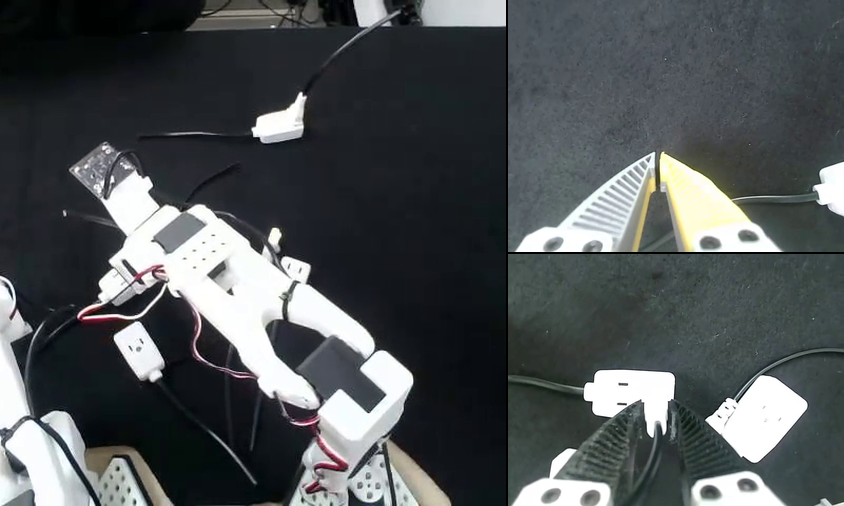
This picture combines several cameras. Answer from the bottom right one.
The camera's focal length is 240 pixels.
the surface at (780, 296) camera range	15.6 centimetres
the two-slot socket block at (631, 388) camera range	14.4 centimetres
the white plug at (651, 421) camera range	13.1 centimetres
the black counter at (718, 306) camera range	15.6 centimetres
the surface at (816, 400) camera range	15.9 centimetres
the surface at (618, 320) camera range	15.7 centimetres
